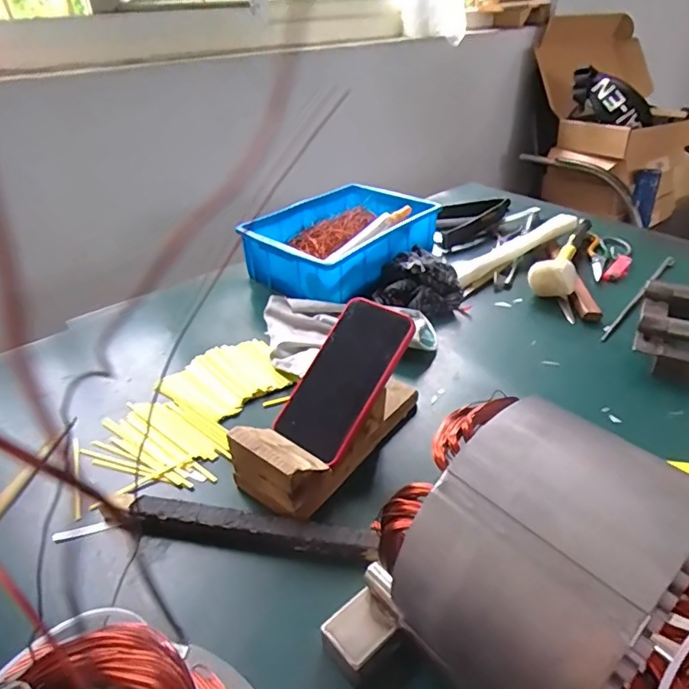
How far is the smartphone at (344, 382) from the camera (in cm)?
51.1
